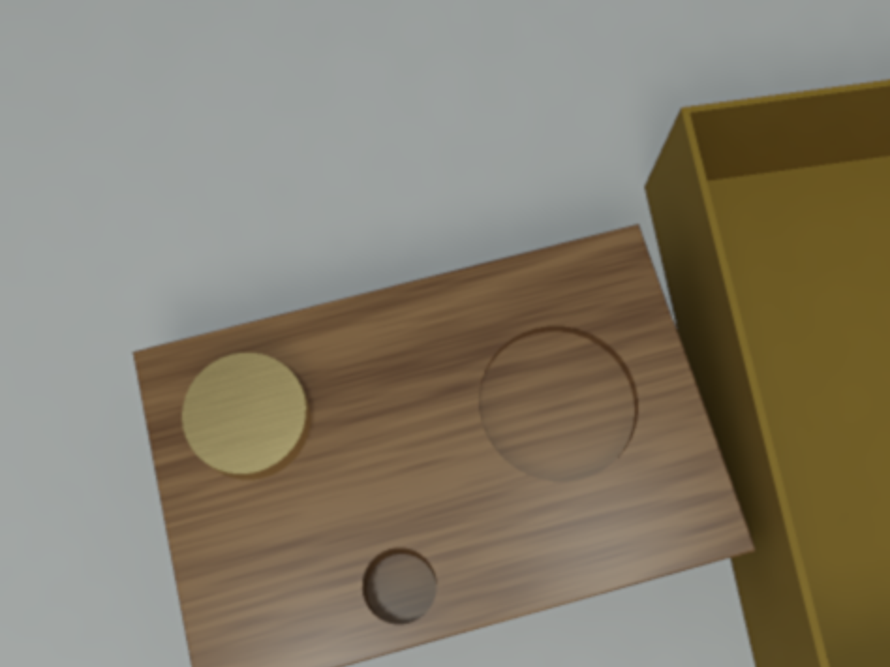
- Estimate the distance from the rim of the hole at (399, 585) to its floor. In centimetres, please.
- 2 cm
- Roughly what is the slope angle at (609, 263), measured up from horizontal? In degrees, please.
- 0°
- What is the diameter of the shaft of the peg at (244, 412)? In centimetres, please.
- 3 cm
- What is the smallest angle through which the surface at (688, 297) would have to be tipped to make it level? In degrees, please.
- 90°
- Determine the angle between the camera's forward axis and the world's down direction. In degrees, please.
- 17°
